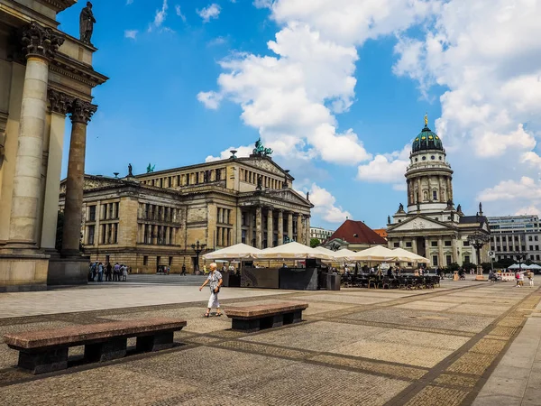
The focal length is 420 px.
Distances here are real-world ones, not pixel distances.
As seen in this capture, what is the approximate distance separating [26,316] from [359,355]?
904cm

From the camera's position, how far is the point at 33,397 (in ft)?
16.3

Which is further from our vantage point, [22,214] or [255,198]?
[255,198]

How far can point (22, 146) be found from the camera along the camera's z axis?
1956cm

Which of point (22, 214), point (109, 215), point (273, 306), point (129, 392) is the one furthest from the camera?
point (109, 215)

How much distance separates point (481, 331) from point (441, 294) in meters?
15.0

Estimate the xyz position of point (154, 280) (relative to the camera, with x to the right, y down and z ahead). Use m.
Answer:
(-11.21, 7.46, 40.59)

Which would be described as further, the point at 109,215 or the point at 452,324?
the point at 109,215

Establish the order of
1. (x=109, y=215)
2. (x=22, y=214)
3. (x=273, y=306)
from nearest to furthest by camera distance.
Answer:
(x=273, y=306)
(x=22, y=214)
(x=109, y=215)

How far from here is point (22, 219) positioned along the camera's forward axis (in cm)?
1916

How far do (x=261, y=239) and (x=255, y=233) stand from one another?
66.1 inches

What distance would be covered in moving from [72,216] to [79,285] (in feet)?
14.0

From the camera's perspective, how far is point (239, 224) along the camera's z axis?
76.2 meters

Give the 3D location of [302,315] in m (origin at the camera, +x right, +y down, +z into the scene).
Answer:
(0.99, 3.48, 13.01)

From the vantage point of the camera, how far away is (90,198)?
225ft

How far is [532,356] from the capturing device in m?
7.41

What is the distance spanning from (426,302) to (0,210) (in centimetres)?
2092

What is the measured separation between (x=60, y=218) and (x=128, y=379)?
56.8 m

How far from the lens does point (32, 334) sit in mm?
6125

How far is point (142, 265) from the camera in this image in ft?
209

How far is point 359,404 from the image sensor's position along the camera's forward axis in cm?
489

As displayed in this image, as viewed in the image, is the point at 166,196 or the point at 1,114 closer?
the point at 1,114

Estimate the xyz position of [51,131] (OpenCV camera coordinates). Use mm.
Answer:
(-12887, -4225, 24734)
